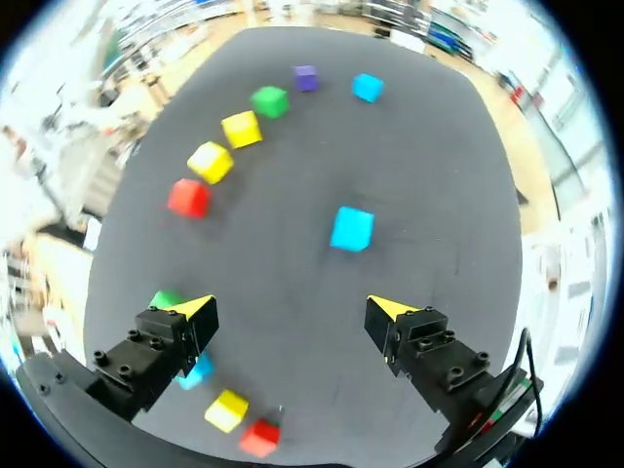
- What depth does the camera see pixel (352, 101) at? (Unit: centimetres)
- 25.6 centimetres
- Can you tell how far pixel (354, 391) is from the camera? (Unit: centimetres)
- 15.8 centimetres
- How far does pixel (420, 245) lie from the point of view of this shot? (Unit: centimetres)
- 19.7 centimetres
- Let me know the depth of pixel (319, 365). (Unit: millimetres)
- 169 millimetres
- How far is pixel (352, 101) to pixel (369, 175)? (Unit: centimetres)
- 13.0 centimetres
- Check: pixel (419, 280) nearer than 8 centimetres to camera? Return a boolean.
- false
